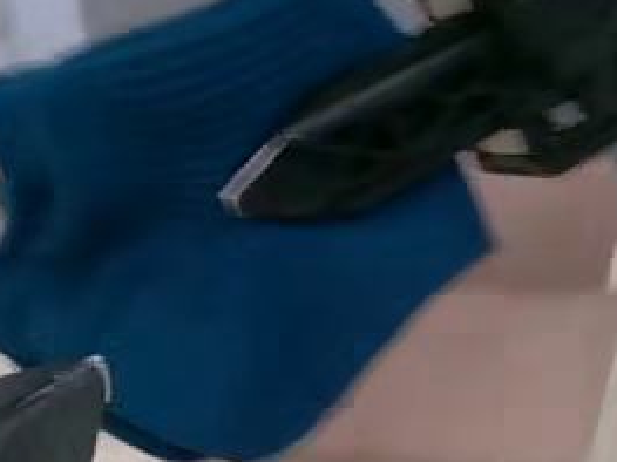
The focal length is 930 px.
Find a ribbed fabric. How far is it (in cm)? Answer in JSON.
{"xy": [231, 324], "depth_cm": 20.0}
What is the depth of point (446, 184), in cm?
22.1
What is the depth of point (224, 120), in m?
0.19
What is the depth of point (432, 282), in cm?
21.8
